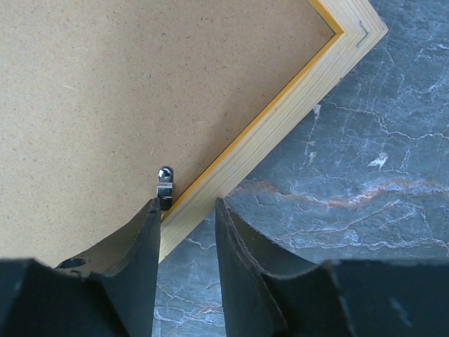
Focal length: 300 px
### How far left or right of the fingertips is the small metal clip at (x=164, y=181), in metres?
Estimate: 0.012 m left.

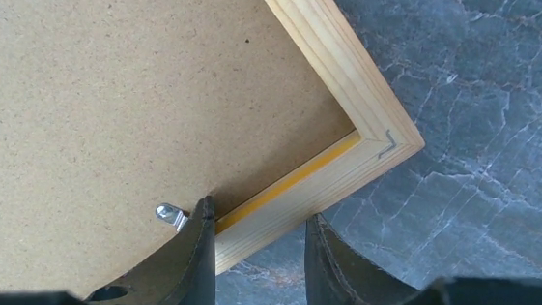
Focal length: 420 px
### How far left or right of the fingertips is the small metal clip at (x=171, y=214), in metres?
Estimate: 0.037 m left.

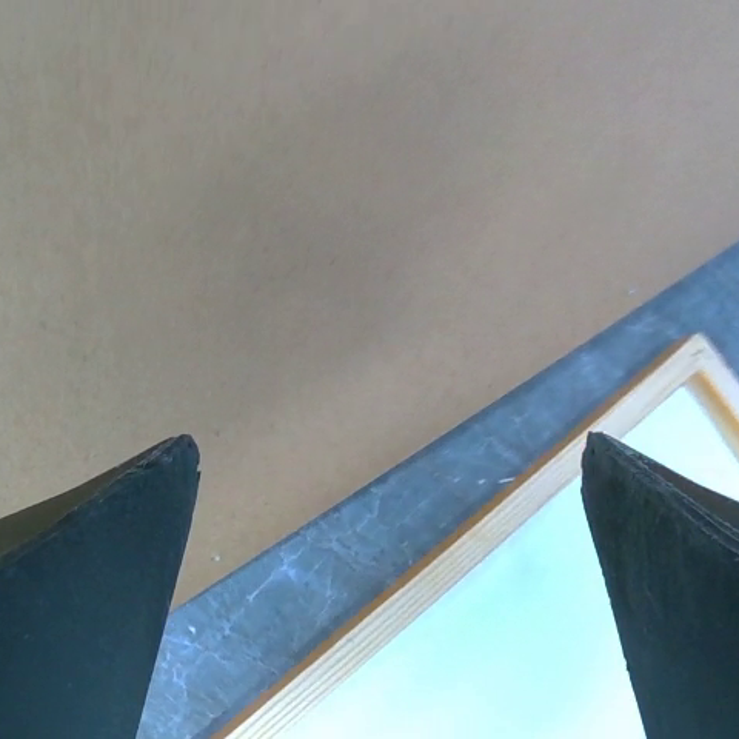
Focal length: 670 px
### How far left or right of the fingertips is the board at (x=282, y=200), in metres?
Estimate: 0.034 m left.

